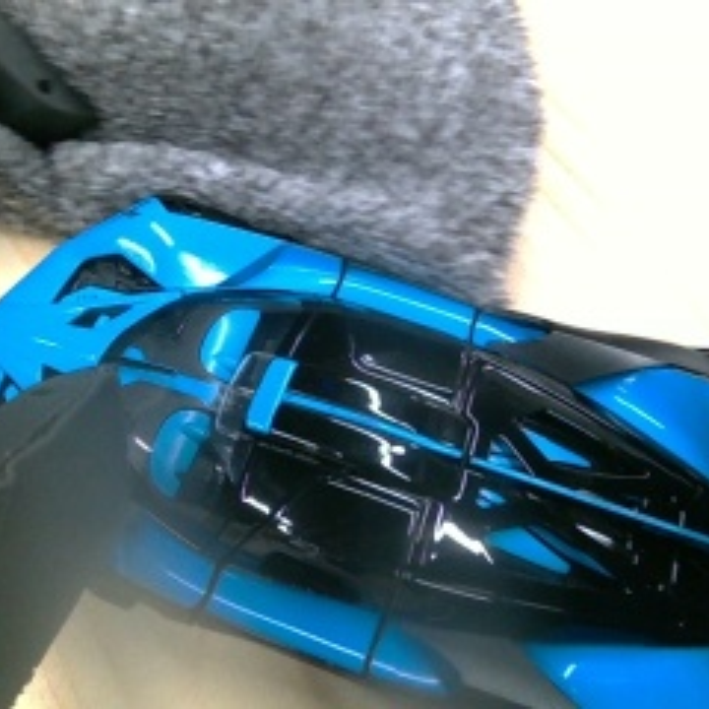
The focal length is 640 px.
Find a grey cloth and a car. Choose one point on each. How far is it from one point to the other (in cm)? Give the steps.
Grey cloth: at (335, 116), depth ≈ 12.2 cm
Car: at (429, 465), depth ≈ 8.8 cm
Offset in the image plane ≈ 6.2 cm
Depth offset = 12.2 − 8.8 = 3.4 cm
Distance = √(offset in the image plane² + depth offset²) = √(6.2² + 3.4²) = 7.1 cm
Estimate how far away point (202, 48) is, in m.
0.118
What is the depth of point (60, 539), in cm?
7.0
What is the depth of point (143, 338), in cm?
9.5
